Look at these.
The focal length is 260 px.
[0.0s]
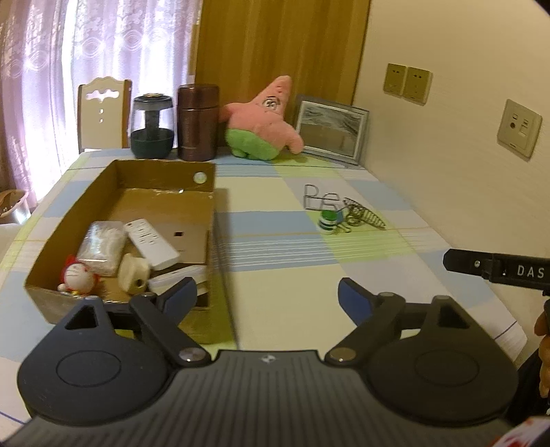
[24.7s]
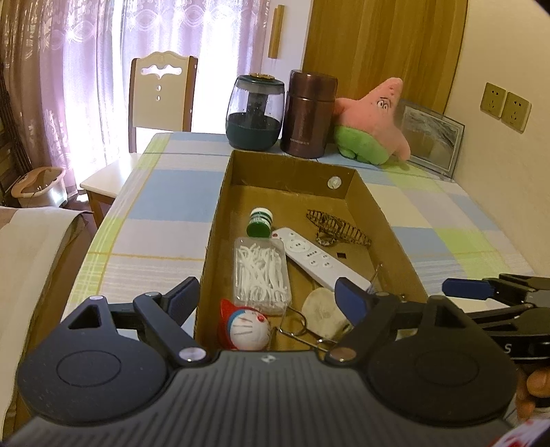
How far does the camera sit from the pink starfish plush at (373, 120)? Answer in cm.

52.7 centimetres

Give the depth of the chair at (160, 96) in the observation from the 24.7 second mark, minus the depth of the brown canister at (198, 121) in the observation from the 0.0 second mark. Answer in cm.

46.0 centimetres

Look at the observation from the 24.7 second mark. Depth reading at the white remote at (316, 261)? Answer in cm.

28.8 centimetres

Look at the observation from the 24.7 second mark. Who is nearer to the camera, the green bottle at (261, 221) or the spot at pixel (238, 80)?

the green bottle at (261, 221)

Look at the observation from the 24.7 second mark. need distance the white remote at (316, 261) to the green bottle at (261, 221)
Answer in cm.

8.5 centimetres

